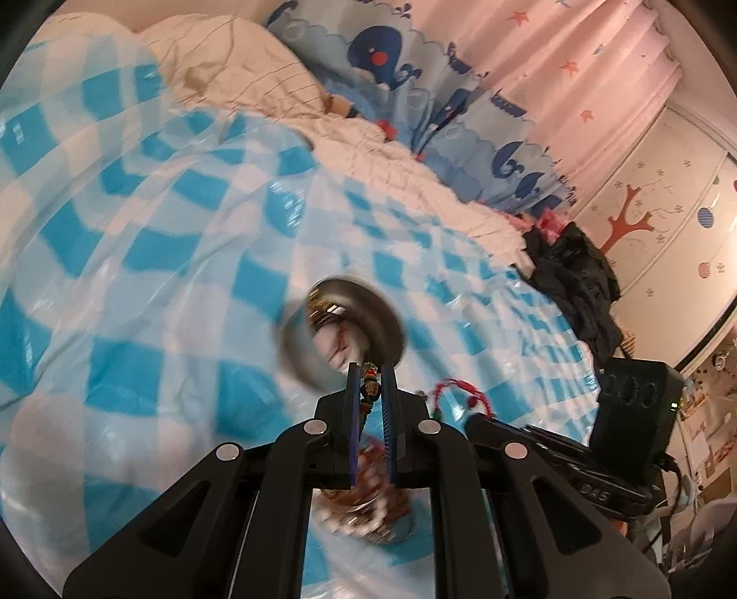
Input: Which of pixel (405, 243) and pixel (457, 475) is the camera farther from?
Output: Pixel (405, 243).
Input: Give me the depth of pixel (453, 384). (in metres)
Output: 0.318 m.
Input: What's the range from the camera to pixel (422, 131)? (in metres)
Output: 0.978 m.
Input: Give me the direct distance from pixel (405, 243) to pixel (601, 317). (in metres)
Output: 0.945 m.
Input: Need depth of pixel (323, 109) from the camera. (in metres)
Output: 0.792 m.
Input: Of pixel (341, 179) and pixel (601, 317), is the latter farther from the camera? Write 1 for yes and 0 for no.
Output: 1
